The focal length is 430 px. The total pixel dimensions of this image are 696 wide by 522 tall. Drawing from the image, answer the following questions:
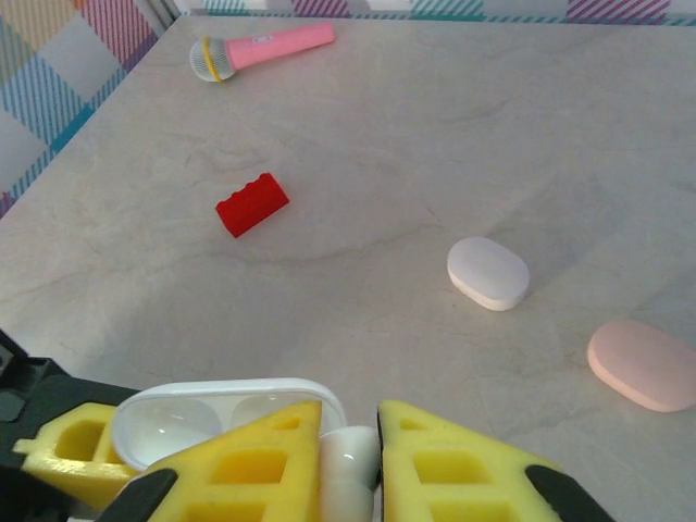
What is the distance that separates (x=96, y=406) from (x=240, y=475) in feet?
0.23

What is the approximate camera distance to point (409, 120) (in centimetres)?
42.5

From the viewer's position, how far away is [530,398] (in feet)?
0.90

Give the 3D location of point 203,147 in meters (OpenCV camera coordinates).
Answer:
(-0.160, -0.133, 0.492)

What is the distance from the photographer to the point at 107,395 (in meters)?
0.12

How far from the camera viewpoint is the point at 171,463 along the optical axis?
0.07m

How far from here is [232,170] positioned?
45.9 centimetres

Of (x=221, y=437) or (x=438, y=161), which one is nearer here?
(x=221, y=437)

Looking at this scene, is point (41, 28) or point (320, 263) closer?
point (320, 263)

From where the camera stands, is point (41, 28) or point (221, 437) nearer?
point (221, 437)

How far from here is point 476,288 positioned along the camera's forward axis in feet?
0.97

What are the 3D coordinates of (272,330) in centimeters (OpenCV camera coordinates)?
(-5.8, 5.5, 35.0)

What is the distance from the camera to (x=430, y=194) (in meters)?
0.37

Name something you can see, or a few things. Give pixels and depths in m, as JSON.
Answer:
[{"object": "red brick", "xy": [251, 203], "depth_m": 0.399}, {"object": "white pebble-shaped case", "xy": [488, 272], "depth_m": 0.297}, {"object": "pink toy microphone", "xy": [261, 49], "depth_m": 0.514}]

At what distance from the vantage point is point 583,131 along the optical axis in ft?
1.19

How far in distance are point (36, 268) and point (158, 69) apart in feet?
1.07

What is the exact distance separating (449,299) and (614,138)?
0.20 m

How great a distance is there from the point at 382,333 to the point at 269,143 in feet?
0.84
